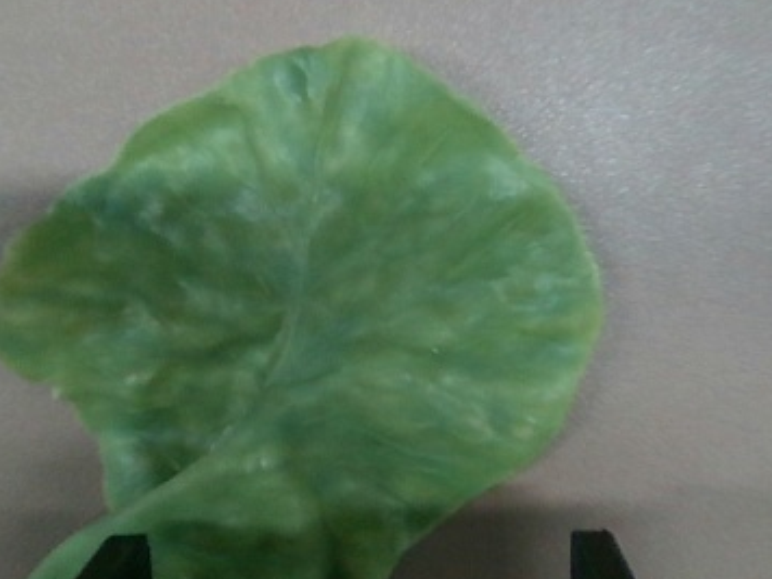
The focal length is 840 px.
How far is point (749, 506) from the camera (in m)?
0.17
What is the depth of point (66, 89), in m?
0.17
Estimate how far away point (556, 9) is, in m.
0.17
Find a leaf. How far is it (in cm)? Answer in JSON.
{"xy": [313, 313], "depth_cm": 16.9}
